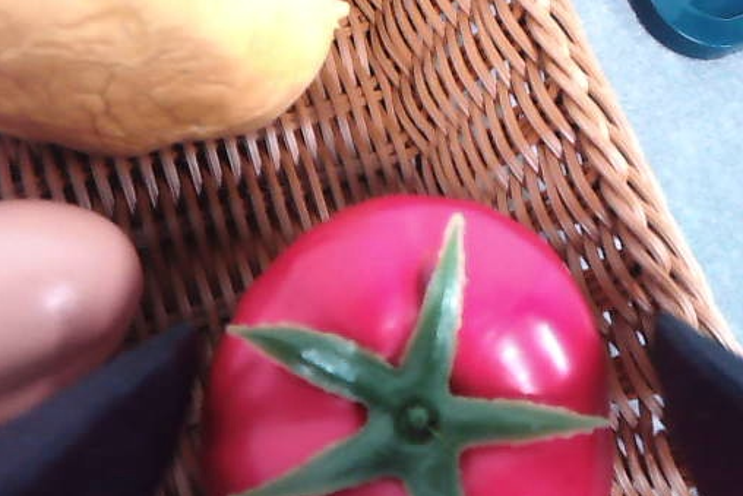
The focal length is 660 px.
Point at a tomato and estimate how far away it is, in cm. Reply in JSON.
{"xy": [360, 278], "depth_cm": 11.3}
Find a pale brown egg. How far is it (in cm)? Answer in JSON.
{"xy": [44, 274], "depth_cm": 12.9}
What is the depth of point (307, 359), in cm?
10.3
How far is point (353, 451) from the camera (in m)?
0.100
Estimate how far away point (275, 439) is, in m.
0.104
